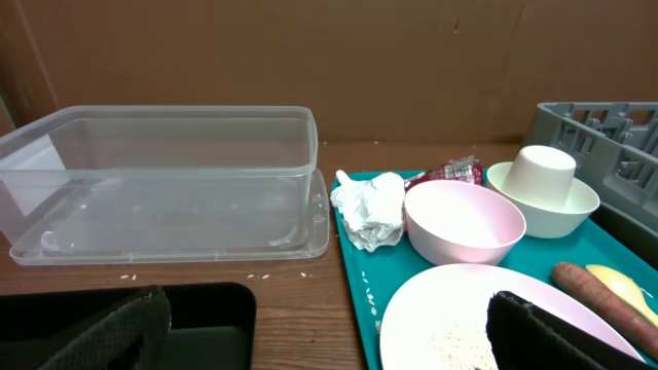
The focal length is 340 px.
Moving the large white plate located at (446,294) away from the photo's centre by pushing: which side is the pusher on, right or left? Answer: left
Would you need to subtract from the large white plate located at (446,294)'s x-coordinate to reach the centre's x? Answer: yes
